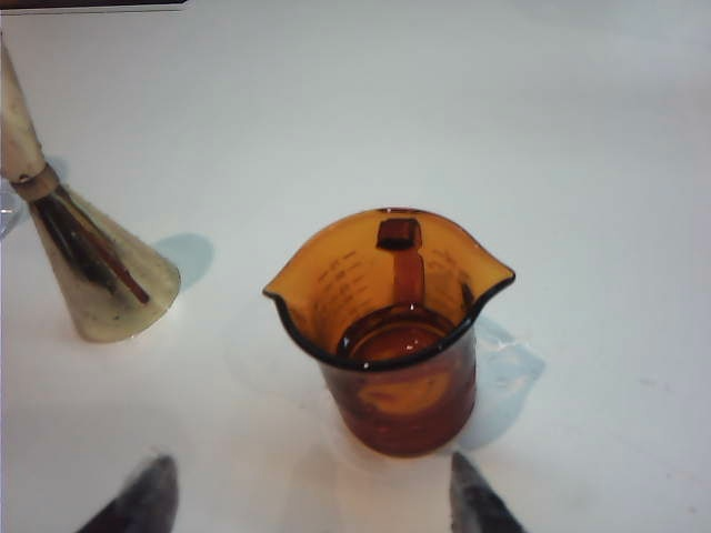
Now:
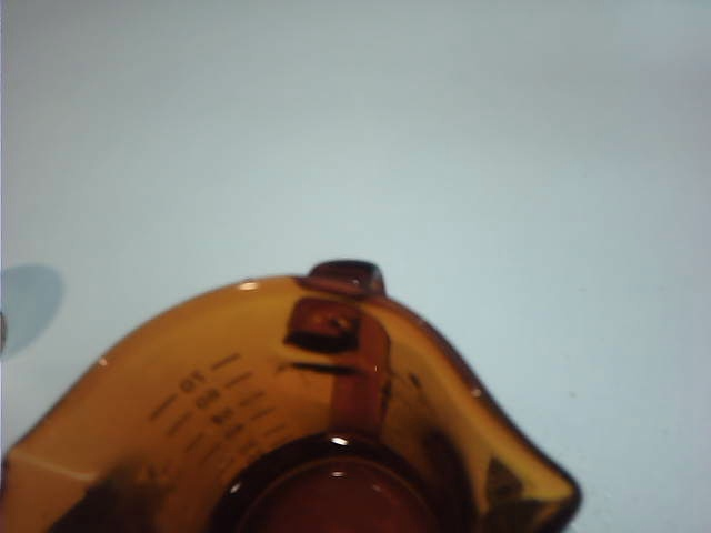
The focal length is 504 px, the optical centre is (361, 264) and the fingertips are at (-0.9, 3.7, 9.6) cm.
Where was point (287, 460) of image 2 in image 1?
[371, 324]
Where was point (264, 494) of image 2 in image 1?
[360, 344]
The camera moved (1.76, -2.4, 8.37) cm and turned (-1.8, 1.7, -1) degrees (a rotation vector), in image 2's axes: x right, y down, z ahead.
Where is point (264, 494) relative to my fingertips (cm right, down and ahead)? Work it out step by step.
Same point in image 1: (360, 344)
Lens distortion: small
With the camera's turn undone = (360, 344) rotated by (1.8, -1.7, 1) degrees = (344, 328)
Shift in y = 328 − 494 = -166 px
Pixels from centre = 328 − 264 = 64 px
Depth = (focal length × move down − pixels from centre × move ahead) ÷ shift = (504 × (-2.4) − 64 × 8.37) ÷ (-166) = (-1209.6 − 535.68) ÷ (-166) = -1745.28 ÷ (-166) = 10.5 cm
Right of the camera = (x − centre x) × depth ÷ focal length = (264 − 361) × 10.5 ÷ 504 = -2.0 cm
Down from the camera = (y − centre y) × depth ÷ focal length = (494 − 264) × 10.5 ÷ 504 = 4.8 cm
Offset = (right, down, depth) − fingertips = (-2.0, 4.8, 10.5) − (-0.9, 3.7, 9.6) = (-1.1, 1.1, 0.9) cm
Is that point where the fingertips would close? maybe
